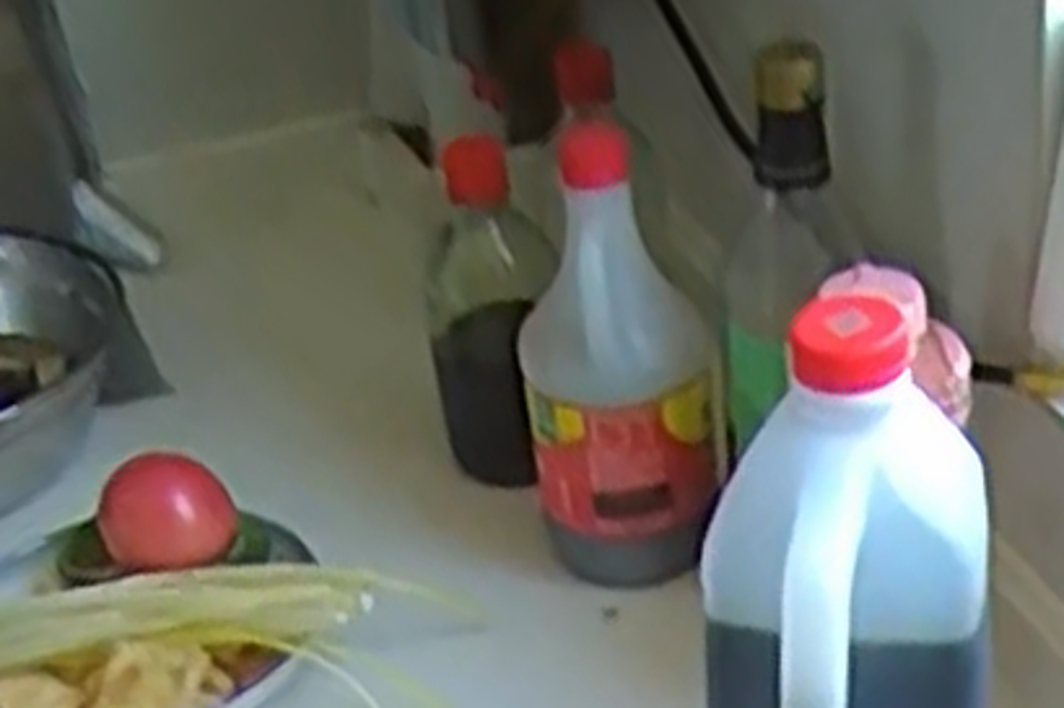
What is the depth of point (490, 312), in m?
0.899
